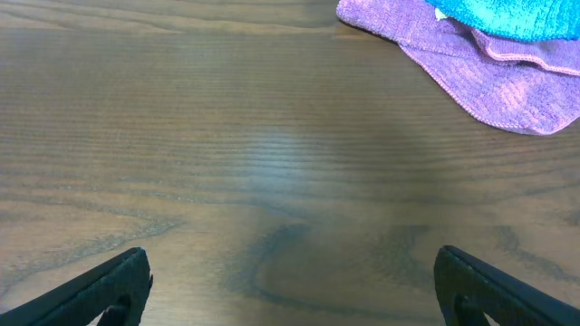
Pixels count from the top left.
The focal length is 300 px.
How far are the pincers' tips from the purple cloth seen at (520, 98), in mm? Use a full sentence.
The Euclidean distance from the gripper fingertips to the purple cloth seen at (520, 98) is 259 mm.
